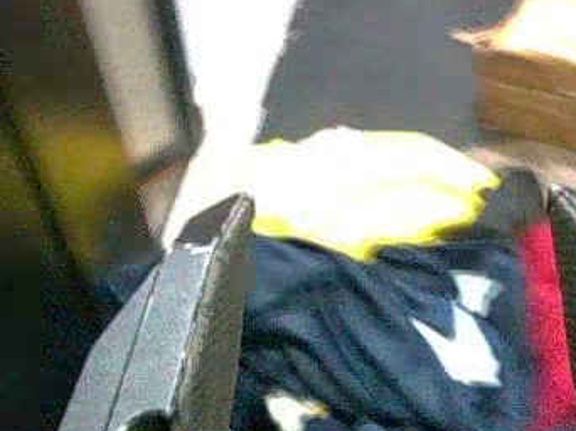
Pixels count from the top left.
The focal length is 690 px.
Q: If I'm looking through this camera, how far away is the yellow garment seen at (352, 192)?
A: 0.474 m.
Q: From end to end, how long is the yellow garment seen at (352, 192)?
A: 0.163 m.
